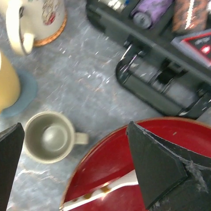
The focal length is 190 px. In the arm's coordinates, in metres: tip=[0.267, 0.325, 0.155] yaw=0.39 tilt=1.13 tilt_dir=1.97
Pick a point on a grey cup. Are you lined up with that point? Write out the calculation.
Grey cup: pixel (49, 137)
Where the gripper would land if it went straight down: (78, 137)
Gap right in the picture ≈ -0.043 m
Gap up in the picture ≈ 0.004 m
Picture right, in the arm's axes = (cos(yaw), sin(yaw)) = (cos(0.39), sin(0.39)) = (0.925, 0.380)
Picture up, in the arm's axes = (-sin(yaw), cos(yaw)) = (-0.380, 0.925)
Move = gap right × picture right + gap up × picture up = -0.043 × (0.925, 0.380) + 0.004 × (-0.380, 0.925) = (-0.041, -0.013) m
New position = tip + move = (0.267, 0.325) + (-0.041, -0.013) = (0.226, 0.312) m
Distance to move = √((-0.041)² + (-0.013)²) = 0.043 m
Lined up (within 0.02 m)? 0.043 ≥ 0.02, so no
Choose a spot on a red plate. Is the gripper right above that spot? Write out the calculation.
Red plate: pixel (199, 145)
Where the gripper would land if it went straight down: (78, 137)
Gap right in the picture ≈ 0.179 m
Gap up in the picture ≈ -0.010 m
Picture right, in the arm's axes = (cos(yaw), sin(yaw)) = (cos(0.39), sin(0.39)) = (0.925, 0.380)
Picture up, in the arm's axes = (-sin(yaw), cos(yaw)) = (-0.380, 0.925)
Move = gap right × picture right + gap up × picture up = 0.179 × (0.925, 0.380) + (-0.010) × (-0.380, 0.925) = (0.169, 0.059) m
New position = tip + move = (0.267, 0.325) + (0.169, 0.059) = (0.436, 0.384) m
Distance to move = √(0.169² + 0.059²) = 0.179 m
Lined up (within 0.02 m)? 0.179 ≥ 0.02, so no
